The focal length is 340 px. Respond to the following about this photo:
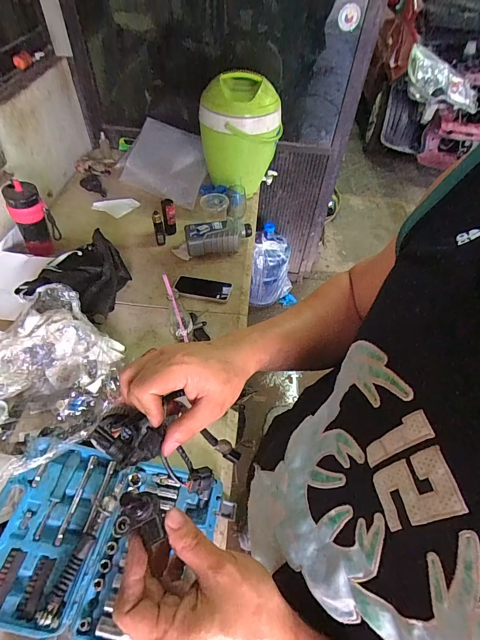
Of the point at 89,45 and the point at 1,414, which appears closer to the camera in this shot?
the point at 1,414

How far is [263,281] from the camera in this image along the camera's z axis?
1.805m

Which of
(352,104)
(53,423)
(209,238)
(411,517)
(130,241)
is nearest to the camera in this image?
(411,517)

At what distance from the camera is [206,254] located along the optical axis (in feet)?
3.676

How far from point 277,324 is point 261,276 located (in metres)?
1.376

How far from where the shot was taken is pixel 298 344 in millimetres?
414

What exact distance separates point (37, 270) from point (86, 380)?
414 mm

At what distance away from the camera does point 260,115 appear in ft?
3.759

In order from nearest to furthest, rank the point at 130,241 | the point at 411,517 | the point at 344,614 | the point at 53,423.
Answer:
the point at 411,517, the point at 344,614, the point at 53,423, the point at 130,241

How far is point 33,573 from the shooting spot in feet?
1.863

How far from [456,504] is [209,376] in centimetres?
20.3

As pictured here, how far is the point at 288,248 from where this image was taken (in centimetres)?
185.1

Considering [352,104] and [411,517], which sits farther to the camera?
[352,104]

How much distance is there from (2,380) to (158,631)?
682mm

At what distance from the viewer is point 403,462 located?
0.228m

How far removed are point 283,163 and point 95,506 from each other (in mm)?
1514

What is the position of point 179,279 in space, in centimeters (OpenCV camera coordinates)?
(-18.5, -12.6, 105.0)

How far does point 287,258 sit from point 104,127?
41.90 inches

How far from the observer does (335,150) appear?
5.303ft

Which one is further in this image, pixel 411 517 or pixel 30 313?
pixel 30 313

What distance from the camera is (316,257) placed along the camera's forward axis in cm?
217.9

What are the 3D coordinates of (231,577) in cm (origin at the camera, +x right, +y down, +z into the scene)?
(-0.6, 19.2, 25.5)

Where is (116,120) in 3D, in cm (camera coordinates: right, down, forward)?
(-56.2, -90.5, 155.2)
